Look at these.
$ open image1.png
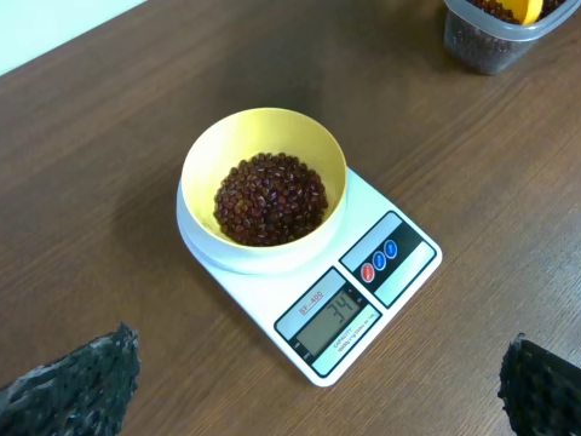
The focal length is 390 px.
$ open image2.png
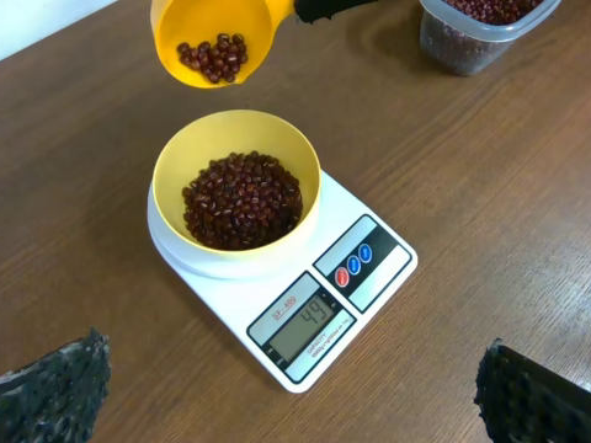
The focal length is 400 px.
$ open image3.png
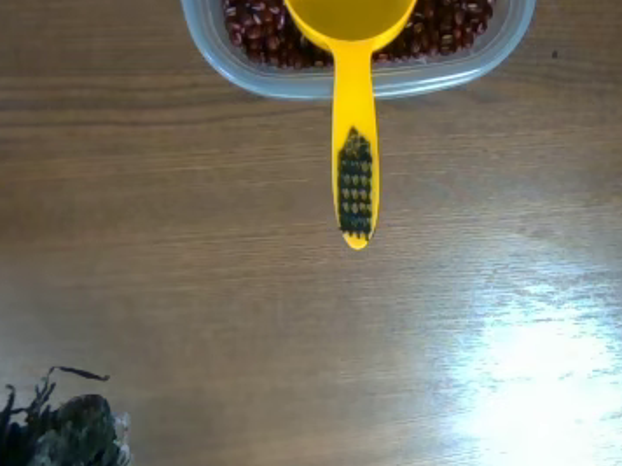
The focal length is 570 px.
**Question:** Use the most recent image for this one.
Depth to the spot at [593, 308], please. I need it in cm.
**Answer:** 37.1 cm

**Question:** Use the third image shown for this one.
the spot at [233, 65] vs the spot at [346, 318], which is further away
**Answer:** the spot at [346, 318]

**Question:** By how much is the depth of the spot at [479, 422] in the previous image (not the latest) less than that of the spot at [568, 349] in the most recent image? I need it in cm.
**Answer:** 8.7 cm

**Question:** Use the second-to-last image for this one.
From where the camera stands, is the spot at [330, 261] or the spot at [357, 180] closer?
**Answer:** the spot at [330, 261]

